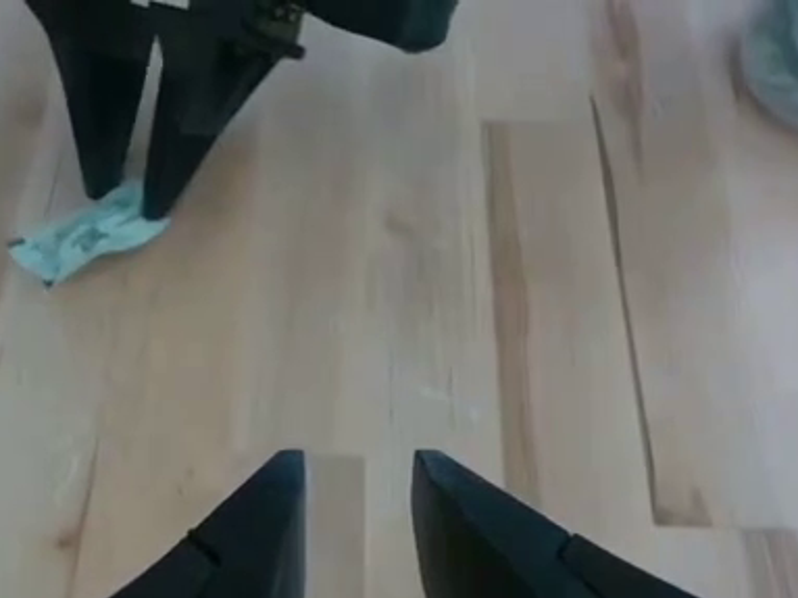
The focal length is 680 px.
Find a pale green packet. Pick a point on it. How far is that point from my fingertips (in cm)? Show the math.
Where the fingertips would meet: pixel (374, 487), depth ≈ 10.9 cm
Pale green packet: pixel (107, 230), depth ≈ 24.4 cm
Forward = object depth − fingertip depth = 24.4 − 10.9 = 13.5 cm
Right of the fingertips ≈ -8.3 cm
Down from the fingertips ≈ -6.9 cm
Total distance = √(forward² + right² + down²) = √(13.5² + (-8.3)² + (-6.9)²) = 17.3 cm
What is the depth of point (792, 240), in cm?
23.5
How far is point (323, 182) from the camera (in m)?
0.26
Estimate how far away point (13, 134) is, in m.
0.27
